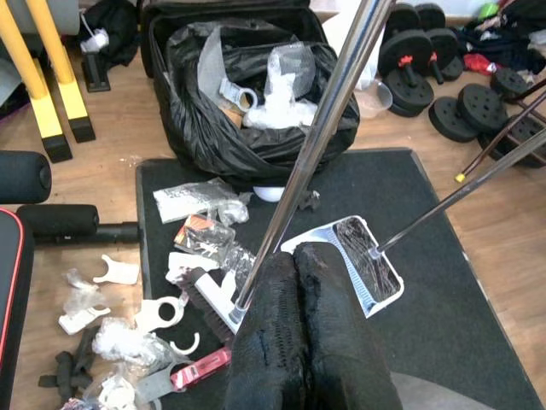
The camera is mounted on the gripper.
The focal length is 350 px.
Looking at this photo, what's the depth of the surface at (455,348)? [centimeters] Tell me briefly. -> In camera coordinates, the surface at (455,348) has a depth of 86.6 centimeters.
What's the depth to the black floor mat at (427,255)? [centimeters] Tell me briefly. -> The black floor mat at (427,255) has a depth from the camera of 97.6 centimeters.
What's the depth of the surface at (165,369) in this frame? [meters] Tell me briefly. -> The distance between the lens and the surface at (165,369) is 0.680 meters.
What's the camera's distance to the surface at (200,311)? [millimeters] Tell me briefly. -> Along the camera's viewing axis, the surface at (200,311) is 760 millimeters out.
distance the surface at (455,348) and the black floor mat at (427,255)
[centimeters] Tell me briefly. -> Between the surface at (455,348) and the black floor mat at (427,255), the distance is 24.3 centimeters.
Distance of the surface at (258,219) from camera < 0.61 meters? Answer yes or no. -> no
